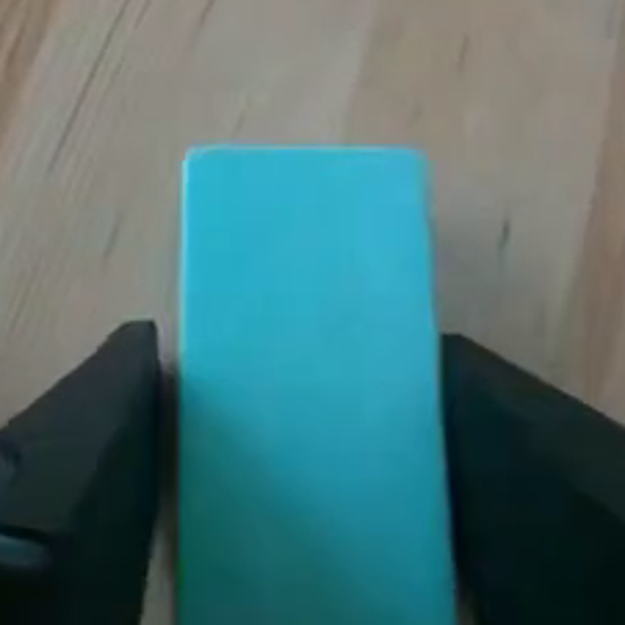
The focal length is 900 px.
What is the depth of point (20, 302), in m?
0.110
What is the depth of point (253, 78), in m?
0.120
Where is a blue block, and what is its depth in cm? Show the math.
Location: (319, 576)
Opposite edges: (181, 430), (441, 430)
Size in the image = 441 - 181 = 260 px
Real size ≈ 2.6 cm
Distance = focal length × real size / size in the image = 900 × 2.6 / 260 = 9.0 cm
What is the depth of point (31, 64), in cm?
12.0
